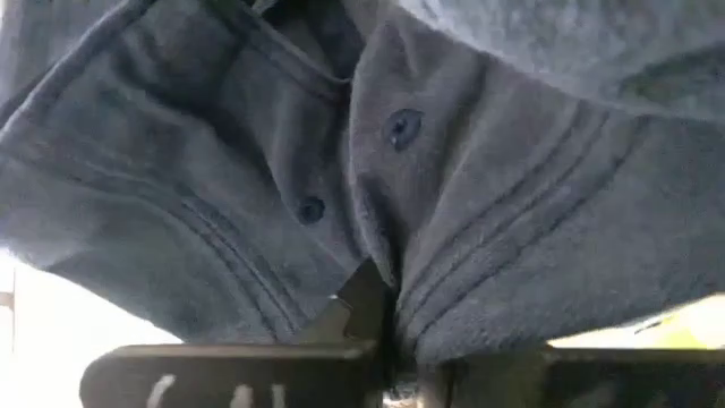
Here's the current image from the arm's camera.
The distance from the camera to the surface at <424, 358> is seven centimetres.
The distance from the camera to the surface at <335, 349> is four centimetres.
The distance from the camera to the surface at <343, 316> is seven centimetres.
The distance from the camera to the surface at <435, 343> is seven centimetres.
The distance from the camera to the surface at <221, 365> is three centimetres.
The distance from the camera to the surface at <404, 291> is eight centimetres.
